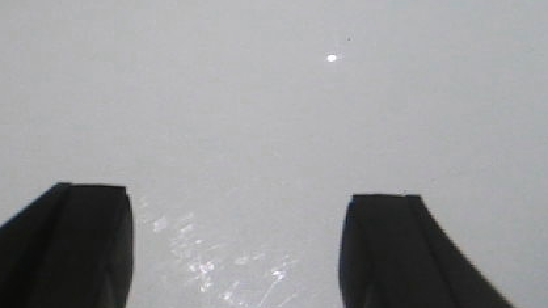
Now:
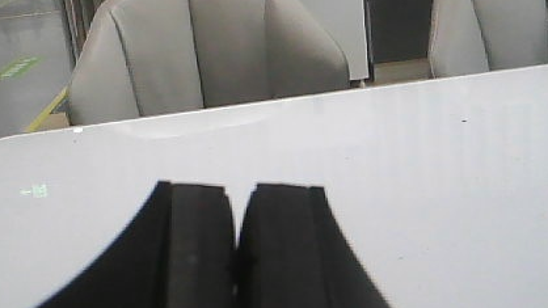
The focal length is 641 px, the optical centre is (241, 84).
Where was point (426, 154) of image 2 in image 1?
[435, 35]
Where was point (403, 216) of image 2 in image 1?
[407, 130]
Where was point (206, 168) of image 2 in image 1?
[198, 45]
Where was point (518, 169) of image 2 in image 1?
[532, 65]
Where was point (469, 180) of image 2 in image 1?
[479, 78]
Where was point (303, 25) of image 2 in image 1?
out of view
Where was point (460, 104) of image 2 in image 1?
out of view
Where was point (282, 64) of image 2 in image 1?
out of view
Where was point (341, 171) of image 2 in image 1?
[343, 57]
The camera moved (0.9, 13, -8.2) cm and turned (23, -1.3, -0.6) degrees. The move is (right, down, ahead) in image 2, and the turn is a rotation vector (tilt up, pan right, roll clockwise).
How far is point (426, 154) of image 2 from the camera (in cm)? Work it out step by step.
Same point in image 1: (435, 35)
Lens distortion: small
Without the rotation = (435, 35) rotated by (-23, 1.3, 0.6) degrees = (461, 303)
Disparity in y = 303 - 154 = 149 px
Pixels from centre = 303 - 84 = 219 px
Depth = (focal length * move down - pixels from centre * move ahead) / disparity = (641 * 13 - 219 * (-8.2)) / 149 = (8333 - (-1795.8)) / 149 = 10128.8 / 149 = 68.0 cm
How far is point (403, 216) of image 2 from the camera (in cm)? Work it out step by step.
Same point in image 1: (407, 130)
Lens distortion: small
Without the rotation = (407, 130) rotated by (-23, 1.3, 0.6) degrees = (442, 416)
Disparity in y = 416 - 216 = 200 px
Pixels from centre = 416 - 84 = 332 px
Depth = (focal length * move down - pixels from centre * move ahead) / disparity = (641 * 13 - 332 * (-8.2)) / 200 = (8333 - (-2722.4)) / 200 = 11055.4 / 200 = 55.3 cm
